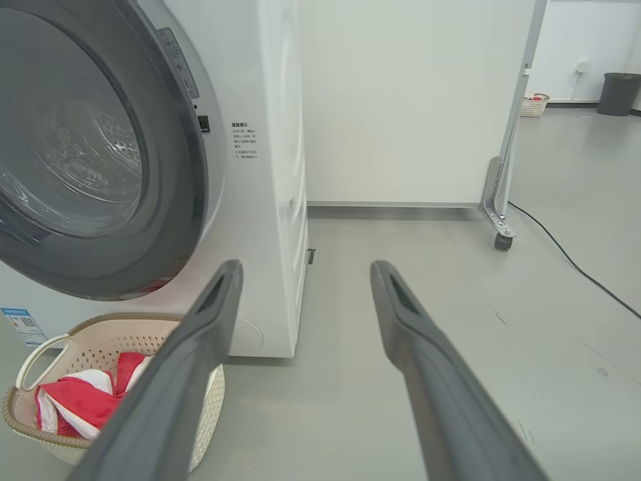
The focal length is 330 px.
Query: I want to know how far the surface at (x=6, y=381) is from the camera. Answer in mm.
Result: That's 558mm.
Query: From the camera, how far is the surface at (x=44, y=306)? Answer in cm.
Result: 54.0cm from the camera.
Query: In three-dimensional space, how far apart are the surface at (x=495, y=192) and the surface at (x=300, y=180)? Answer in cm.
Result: About 64.5cm, straight-line.
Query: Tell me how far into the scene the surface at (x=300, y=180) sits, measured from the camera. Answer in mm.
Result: It's 763mm away.
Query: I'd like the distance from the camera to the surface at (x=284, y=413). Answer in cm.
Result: Maybe 52.9cm.
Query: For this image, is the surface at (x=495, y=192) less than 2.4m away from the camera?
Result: Yes.
